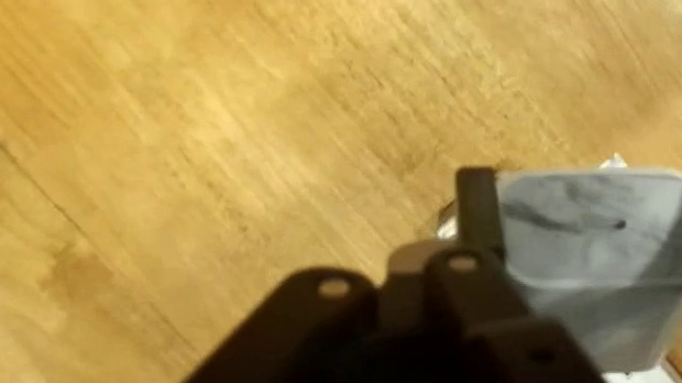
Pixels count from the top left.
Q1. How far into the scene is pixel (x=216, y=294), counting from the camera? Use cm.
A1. 44.8

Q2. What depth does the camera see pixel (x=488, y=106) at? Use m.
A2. 0.390

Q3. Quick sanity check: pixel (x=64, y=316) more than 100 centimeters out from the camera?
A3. no

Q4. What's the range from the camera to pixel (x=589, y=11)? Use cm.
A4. 36.8

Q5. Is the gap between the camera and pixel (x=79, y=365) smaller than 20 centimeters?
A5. no

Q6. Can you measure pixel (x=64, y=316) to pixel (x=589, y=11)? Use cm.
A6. 32.3

